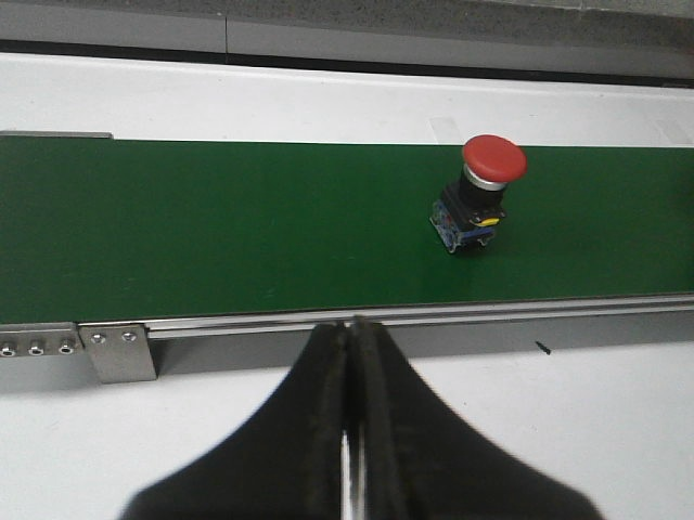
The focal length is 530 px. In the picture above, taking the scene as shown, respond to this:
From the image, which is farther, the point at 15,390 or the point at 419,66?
the point at 419,66

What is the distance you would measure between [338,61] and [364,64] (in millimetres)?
30

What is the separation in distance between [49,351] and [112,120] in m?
0.270

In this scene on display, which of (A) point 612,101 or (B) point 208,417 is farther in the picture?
(A) point 612,101

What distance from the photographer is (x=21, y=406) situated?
0.321 m

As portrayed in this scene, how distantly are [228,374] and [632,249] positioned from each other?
0.971 ft

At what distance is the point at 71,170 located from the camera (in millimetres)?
357

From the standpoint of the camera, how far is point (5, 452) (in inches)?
11.93

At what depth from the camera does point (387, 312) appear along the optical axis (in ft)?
1.057

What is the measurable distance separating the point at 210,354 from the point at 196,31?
35.2 centimetres

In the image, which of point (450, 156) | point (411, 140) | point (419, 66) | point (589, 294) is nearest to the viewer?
point (589, 294)

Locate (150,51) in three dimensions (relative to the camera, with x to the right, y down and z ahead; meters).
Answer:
(-0.207, -0.193, 0.560)

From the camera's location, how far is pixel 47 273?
30.3 centimetres

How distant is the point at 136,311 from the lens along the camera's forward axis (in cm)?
29.6

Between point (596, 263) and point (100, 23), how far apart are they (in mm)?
501

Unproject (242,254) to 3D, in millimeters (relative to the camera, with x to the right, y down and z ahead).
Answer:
(-66, 11, 333)

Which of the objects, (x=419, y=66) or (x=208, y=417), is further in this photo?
(x=419, y=66)

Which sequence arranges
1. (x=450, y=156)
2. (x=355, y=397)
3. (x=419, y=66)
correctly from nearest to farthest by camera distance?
(x=355, y=397), (x=450, y=156), (x=419, y=66)

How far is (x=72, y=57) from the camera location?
540 millimetres

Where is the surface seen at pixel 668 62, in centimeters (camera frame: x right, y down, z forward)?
(39.0, -21.2, 65.3)

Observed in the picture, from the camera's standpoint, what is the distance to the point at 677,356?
414mm

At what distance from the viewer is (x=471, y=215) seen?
32.8 centimetres

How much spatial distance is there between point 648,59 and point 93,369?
675 millimetres
